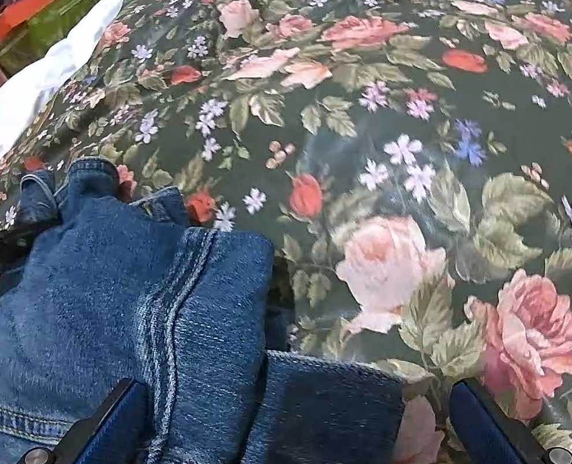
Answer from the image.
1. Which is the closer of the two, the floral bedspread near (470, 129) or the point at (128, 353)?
point at (128, 353)
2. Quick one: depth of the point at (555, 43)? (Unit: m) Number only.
0.193
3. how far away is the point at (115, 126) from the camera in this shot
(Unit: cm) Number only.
30.0
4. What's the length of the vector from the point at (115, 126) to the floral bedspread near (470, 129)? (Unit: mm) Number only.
294
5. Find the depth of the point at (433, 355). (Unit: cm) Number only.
12.6
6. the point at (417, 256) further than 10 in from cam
nope
